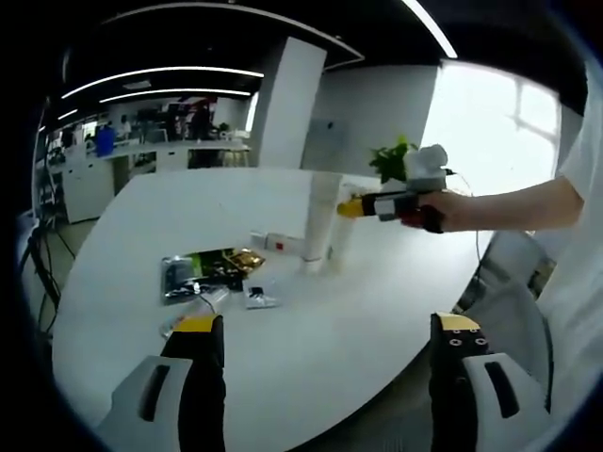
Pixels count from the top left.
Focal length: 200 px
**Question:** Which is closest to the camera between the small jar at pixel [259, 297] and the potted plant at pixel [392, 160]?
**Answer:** The small jar.

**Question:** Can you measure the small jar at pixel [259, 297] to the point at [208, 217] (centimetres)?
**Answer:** About 30.7 cm.

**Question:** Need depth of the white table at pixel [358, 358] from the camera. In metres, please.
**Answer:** About 0.223 m.

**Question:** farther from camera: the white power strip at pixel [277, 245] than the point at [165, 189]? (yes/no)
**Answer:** No.

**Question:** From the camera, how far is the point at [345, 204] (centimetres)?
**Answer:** About 32.0 cm.

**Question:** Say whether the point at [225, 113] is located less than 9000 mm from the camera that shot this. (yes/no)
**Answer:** Yes.

